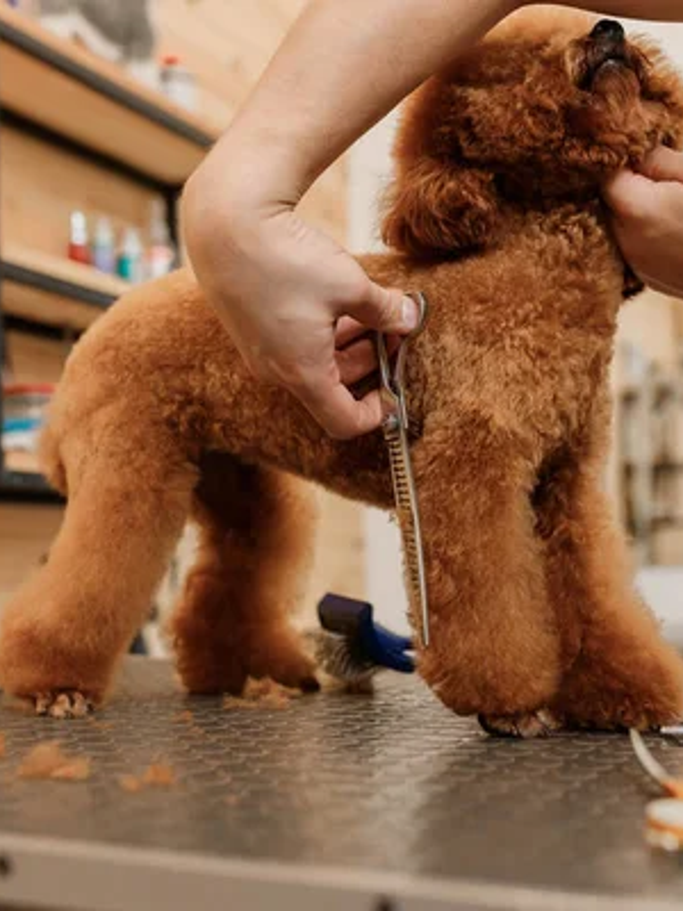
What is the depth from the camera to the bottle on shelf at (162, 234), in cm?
216.6
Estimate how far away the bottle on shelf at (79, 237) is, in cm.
193.1
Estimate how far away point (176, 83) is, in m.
2.170
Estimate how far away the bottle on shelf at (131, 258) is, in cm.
200.4
